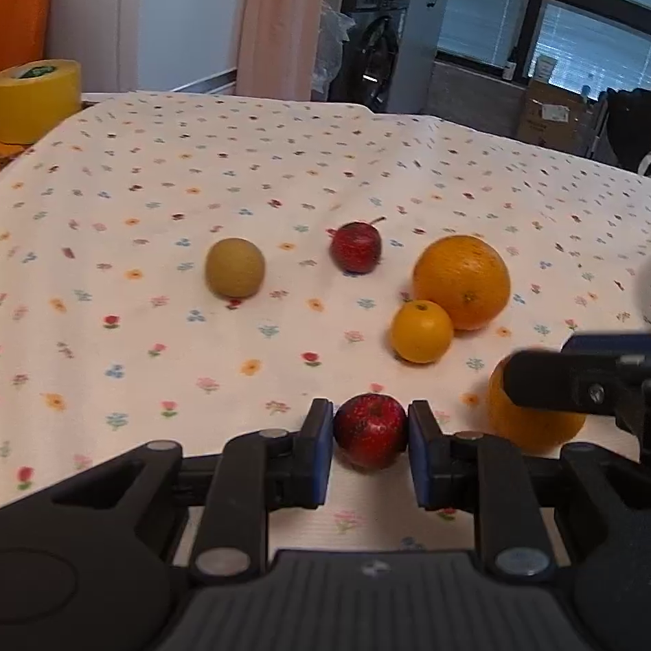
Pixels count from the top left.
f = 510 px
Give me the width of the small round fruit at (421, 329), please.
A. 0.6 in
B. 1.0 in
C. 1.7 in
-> B.
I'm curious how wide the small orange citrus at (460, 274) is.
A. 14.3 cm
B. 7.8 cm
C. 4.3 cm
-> C.
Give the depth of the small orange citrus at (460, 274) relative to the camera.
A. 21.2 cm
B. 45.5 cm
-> A.
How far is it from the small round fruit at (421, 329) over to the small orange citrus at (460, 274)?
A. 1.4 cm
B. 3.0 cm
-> B.
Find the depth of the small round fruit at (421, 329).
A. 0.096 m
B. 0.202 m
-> B.
